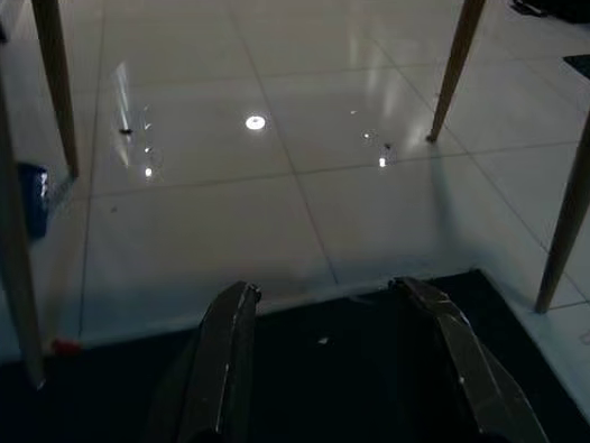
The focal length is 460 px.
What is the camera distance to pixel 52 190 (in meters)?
1.16

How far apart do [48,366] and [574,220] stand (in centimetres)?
101.7

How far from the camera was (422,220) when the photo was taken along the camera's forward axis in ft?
3.84

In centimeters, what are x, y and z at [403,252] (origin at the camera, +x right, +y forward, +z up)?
(25.9, 109.2, -7.5)

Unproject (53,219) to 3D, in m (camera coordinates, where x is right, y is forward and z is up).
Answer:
(-0.579, 1.098, 0.005)

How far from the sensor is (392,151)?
4.433ft

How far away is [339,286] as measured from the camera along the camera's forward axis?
1017 millimetres

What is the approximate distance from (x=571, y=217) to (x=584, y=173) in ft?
0.30

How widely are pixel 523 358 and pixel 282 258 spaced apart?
54.7 centimetres

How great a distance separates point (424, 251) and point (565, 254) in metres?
0.30

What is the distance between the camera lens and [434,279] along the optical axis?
1.04 m

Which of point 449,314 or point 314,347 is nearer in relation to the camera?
point 449,314

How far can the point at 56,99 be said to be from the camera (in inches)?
39.79

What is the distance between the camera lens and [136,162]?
4.107 feet

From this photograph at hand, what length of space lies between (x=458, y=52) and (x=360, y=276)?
1.980 feet

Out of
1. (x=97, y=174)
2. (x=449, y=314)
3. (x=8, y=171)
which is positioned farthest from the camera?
(x=97, y=174)

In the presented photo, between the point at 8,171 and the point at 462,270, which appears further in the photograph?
the point at 462,270

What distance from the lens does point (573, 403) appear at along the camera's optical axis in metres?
0.87

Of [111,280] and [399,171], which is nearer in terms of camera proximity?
[111,280]

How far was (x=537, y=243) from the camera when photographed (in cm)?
113.7

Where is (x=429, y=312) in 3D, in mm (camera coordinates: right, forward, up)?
(25, 85, -17)

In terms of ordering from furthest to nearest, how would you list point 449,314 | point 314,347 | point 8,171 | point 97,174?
point 97,174
point 314,347
point 8,171
point 449,314

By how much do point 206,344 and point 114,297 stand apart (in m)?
0.96
